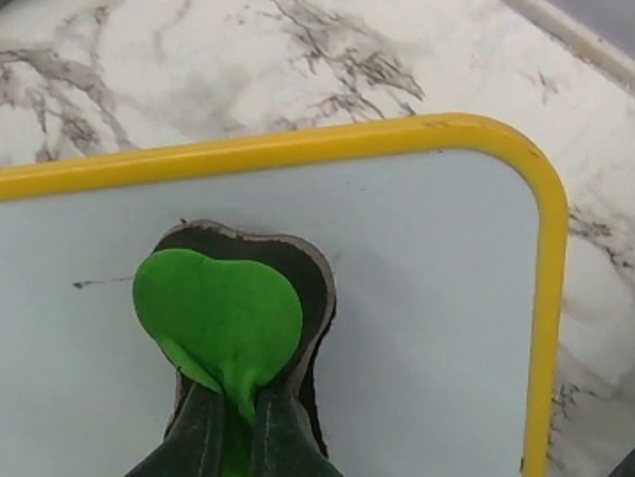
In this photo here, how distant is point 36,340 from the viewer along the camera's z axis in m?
0.174

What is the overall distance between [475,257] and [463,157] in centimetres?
2.5

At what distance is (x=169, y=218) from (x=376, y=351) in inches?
2.39

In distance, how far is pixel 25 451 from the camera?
19.3cm

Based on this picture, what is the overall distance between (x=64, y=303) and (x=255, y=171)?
59mm

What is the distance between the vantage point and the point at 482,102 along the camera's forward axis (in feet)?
1.295

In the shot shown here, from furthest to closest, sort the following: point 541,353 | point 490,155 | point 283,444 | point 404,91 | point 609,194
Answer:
point 404,91
point 609,194
point 541,353
point 490,155
point 283,444

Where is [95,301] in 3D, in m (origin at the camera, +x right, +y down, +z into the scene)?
(-0.055, 0.016, 0.168)

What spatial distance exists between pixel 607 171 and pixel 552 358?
22.9 cm

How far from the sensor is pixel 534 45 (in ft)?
1.321

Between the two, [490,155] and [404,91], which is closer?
[490,155]

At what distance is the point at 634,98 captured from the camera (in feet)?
1.270

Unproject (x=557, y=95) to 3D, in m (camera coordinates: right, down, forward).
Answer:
(0.129, -0.076, 0.392)

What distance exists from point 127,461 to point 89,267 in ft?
0.212

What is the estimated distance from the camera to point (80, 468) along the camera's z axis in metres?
0.196

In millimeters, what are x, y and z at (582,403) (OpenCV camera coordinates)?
(129, 80, 341)

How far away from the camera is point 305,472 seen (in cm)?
9.2

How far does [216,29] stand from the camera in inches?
16.74

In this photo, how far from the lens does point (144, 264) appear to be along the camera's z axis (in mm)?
125

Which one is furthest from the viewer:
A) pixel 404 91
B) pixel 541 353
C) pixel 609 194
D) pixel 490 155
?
pixel 404 91

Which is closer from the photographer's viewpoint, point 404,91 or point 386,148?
point 386,148

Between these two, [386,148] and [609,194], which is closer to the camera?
[386,148]

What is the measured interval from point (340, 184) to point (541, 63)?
284mm
